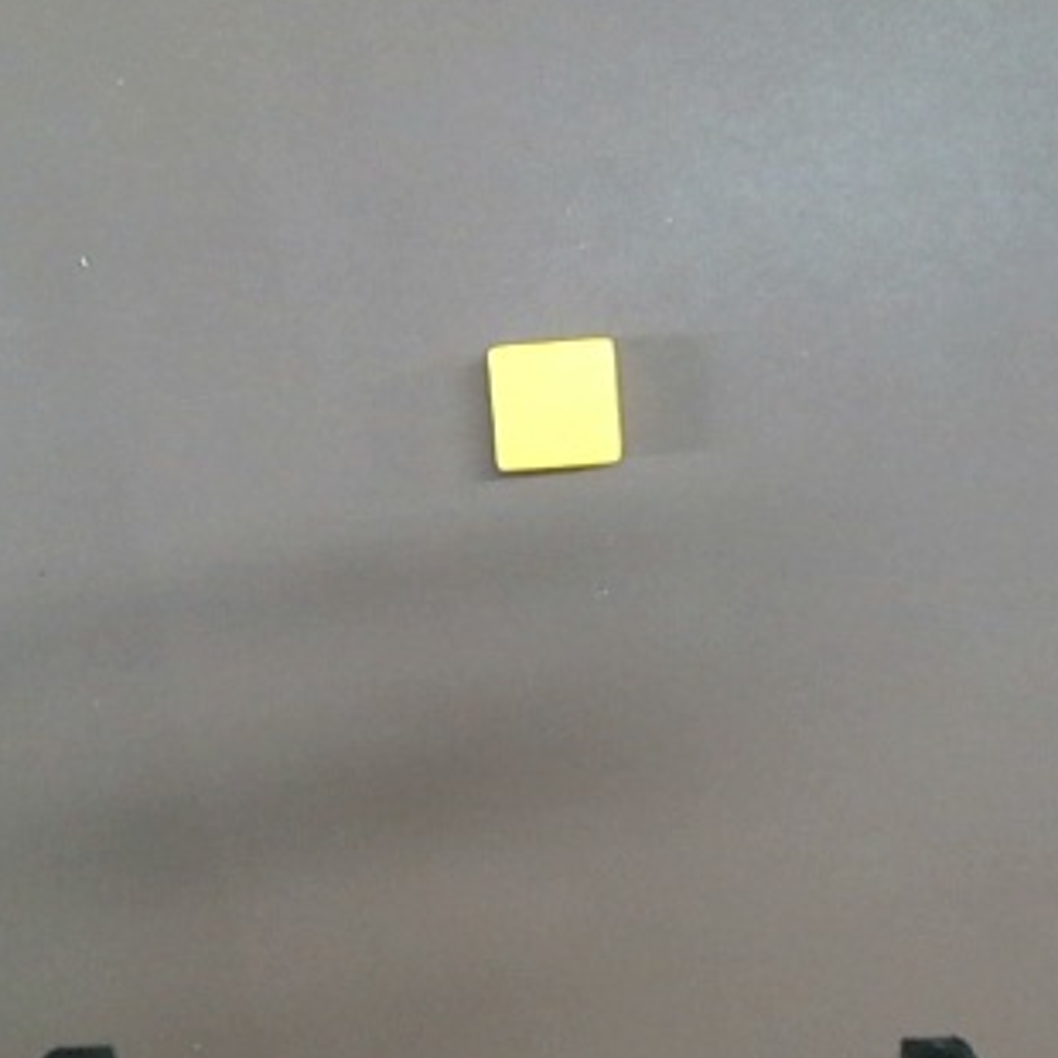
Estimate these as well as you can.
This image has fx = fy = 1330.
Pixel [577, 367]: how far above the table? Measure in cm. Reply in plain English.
Measured up from the table, pixel [577, 367] is at 3.1 cm.
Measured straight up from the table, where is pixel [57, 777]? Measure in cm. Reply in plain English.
Measured up from the table, pixel [57, 777] is at 0.0 cm.
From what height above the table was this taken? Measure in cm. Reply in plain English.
The camera is 58.3 cm above the table.
